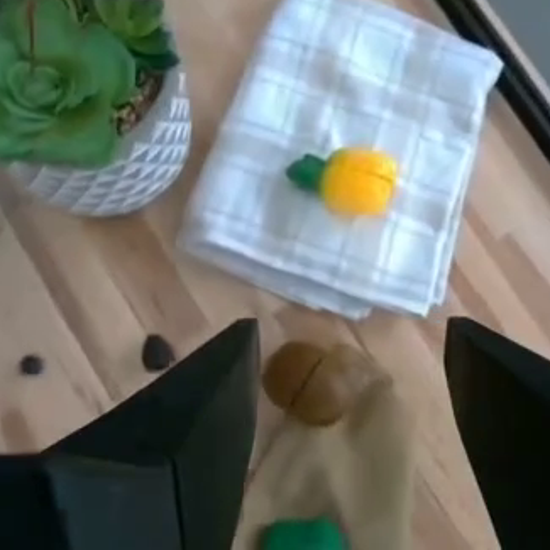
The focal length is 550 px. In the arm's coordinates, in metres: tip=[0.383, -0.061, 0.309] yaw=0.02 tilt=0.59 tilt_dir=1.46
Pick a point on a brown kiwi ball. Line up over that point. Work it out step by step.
Brown kiwi ball: pixel (315, 383)
Going straight down, the gripper lands at: (288, 361)
Offset right in the picture ≈ 0.019 m
Offset up in the picture ≈ -0.014 m
Picture right, in the arm's axes = (cos(yaw), sin(yaw)) = (cos(0.02), sin(0.02)) = (1.000, 0.020)
Picture up, in the arm's axes = (-sin(yaw), cos(yaw)) = (-0.020, 1.000)
Move = offset right × picture right + offset up × picture up = 0.019 × (1.000, 0.020) + (-0.014) × (-0.020, 1.000) = (0.019, -0.014) m
Goal = tip + move = (0.383, -0.061) + (0.019, -0.014) = (0.402, -0.075) m
Distance to move = √(0.019² + (-0.014)²) = 0.024 m
Lined up to begin with (within 0.02 m)? 0.024 ≥ 0.02, so no
